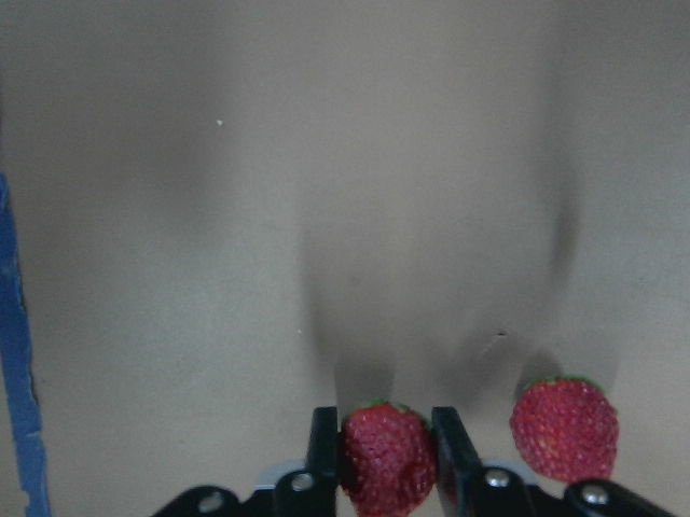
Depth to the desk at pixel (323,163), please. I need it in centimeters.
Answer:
14.2 centimeters.
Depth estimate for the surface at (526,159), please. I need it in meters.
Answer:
0.145 meters.
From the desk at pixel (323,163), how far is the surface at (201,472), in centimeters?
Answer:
11.2 centimeters.
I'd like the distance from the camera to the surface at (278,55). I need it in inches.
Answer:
5.2 inches.
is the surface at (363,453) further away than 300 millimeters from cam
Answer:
Nope.
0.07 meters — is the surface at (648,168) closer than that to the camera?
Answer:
Nope.
